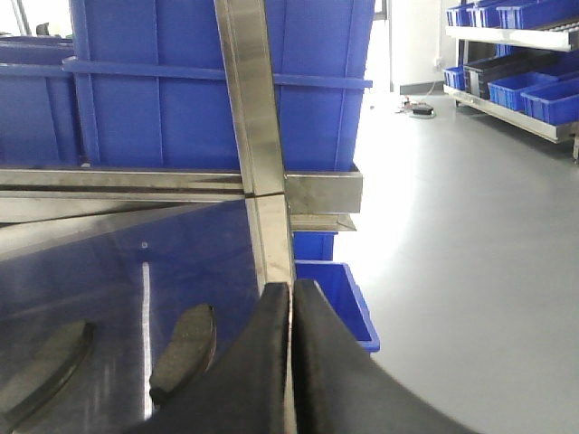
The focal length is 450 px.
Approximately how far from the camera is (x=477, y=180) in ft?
9.219

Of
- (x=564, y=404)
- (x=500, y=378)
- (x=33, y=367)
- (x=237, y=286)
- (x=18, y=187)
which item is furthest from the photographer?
(x=500, y=378)

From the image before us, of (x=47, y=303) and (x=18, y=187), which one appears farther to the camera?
(x=18, y=187)

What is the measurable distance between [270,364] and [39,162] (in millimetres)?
810

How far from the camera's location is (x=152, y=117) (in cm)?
71.2

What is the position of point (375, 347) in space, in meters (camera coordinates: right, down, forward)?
(0.179, 0.307, 0.959)

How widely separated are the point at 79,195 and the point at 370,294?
54.91 inches

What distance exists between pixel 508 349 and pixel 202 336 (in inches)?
55.99

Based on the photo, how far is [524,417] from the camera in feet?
4.101

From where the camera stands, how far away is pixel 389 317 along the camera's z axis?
1698 millimetres

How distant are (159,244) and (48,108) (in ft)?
1.147

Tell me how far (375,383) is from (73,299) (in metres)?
0.458

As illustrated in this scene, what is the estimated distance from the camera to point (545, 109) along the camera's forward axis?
3060 millimetres

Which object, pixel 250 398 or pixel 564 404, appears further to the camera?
pixel 564 404

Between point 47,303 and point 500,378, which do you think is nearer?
point 47,303

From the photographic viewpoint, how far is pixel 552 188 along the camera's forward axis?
8.492 ft

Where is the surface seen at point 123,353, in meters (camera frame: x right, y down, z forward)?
(-0.141, 0.126, 0.377)

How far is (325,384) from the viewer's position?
71mm

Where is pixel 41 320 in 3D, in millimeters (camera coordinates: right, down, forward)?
(-239, 112, 430)

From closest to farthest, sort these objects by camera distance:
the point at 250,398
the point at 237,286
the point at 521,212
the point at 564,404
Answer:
1. the point at 250,398
2. the point at 237,286
3. the point at 564,404
4. the point at 521,212

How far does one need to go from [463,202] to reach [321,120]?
79.71 inches

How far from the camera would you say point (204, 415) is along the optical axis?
0.062 metres

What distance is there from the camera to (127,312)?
0.431 meters
